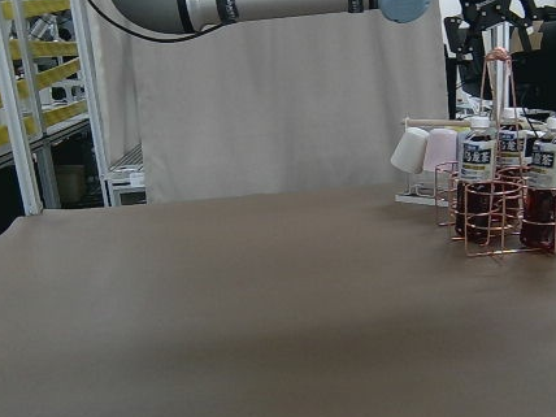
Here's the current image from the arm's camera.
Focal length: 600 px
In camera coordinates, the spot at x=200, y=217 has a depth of 54.1 in.
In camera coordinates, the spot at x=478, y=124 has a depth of 38.7 in.
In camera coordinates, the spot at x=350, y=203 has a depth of 53.8 in.
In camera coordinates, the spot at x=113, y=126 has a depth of 72.1 in.
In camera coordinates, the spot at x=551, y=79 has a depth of 82.1 in.
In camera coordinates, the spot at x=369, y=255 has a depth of 40.7 in.
